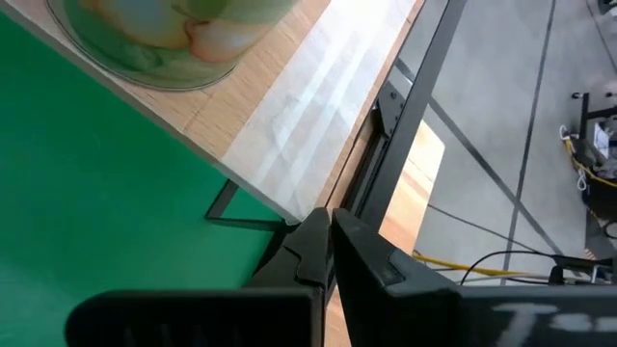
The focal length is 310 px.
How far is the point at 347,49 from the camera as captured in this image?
6.46 inches

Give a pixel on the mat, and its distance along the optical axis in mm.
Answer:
[301,140], 141 mm

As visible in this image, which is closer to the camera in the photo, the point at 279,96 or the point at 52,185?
the point at 279,96

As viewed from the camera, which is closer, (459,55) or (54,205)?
(54,205)

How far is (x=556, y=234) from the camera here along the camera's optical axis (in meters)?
2.530

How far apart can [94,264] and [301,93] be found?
184 mm

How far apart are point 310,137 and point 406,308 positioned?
0.334ft

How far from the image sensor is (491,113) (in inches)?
86.28

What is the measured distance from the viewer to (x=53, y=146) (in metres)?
0.205

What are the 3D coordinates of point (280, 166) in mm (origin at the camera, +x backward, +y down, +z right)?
(-133, -2, -11)

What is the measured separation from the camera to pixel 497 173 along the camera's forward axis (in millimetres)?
2155

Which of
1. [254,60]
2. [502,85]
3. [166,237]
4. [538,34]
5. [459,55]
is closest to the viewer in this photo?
[254,60]

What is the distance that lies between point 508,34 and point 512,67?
0.285 metres

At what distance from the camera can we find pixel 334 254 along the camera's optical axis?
9.8 cm

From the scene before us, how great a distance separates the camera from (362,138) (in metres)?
0.364

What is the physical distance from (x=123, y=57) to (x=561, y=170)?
3.493m

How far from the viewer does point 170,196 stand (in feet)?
0.791

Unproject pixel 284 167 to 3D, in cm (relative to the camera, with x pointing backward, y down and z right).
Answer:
(-13.4, -0.2, -0.9)
